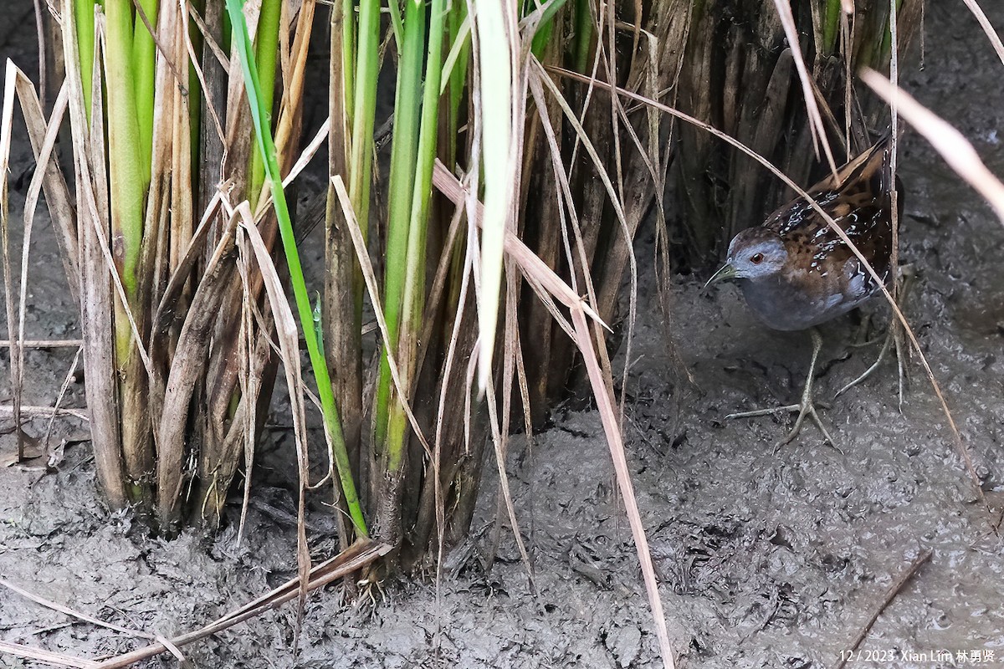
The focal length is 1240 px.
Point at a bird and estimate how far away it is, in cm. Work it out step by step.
Pixel: (819, 260)
Endpoints: (738, 416), (888, 134)
Span in the image = sqrt((888 - 738)^2 + (416 - 134)^2) = 319 px
True span: about 14.0 cm
Depth = focal length * true span / span in the image = 1240 * 14.0 / 319 = 54.4 cm
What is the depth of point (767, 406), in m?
0.52
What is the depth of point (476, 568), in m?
0.47
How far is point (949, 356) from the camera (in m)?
0.53
